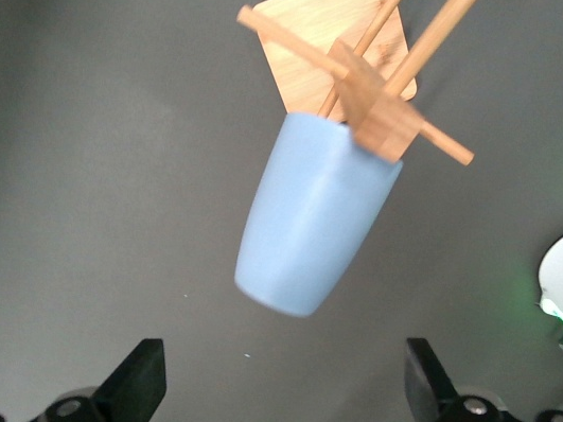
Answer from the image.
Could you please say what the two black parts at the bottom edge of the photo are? The gripper's fingers
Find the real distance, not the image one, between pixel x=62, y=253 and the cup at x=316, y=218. around 56.1 cm
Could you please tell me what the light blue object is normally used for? Holding drinks
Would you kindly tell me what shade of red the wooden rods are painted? The wooden rods aren't red; they are a pale natural wood colour.
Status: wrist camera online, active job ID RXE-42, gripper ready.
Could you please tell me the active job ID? RXE-42
